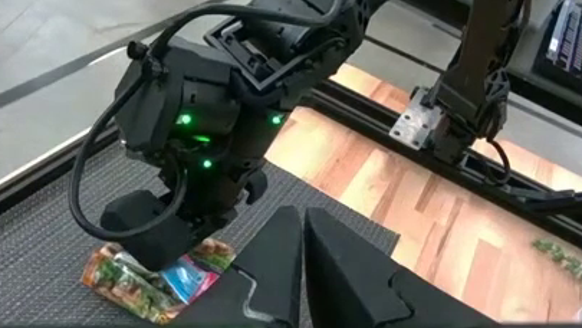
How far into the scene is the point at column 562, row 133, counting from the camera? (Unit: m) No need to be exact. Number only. 2.56
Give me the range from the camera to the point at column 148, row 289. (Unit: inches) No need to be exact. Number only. 17
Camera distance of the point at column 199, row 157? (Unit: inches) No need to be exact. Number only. 13
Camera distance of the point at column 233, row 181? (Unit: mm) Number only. 364
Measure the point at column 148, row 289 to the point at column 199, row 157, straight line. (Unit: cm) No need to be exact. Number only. 16
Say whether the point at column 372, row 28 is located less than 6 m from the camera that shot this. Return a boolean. true
